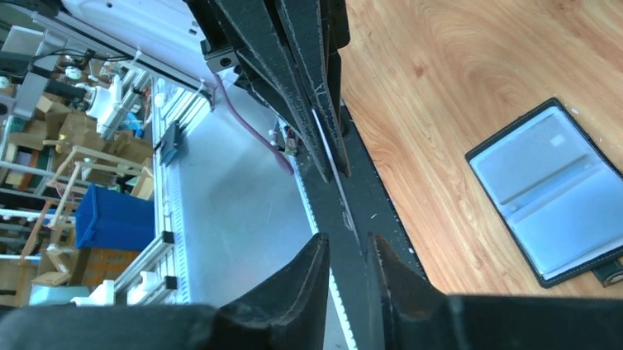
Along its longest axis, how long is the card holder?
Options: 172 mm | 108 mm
172 mm
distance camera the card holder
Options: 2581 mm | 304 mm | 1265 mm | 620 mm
304 mm
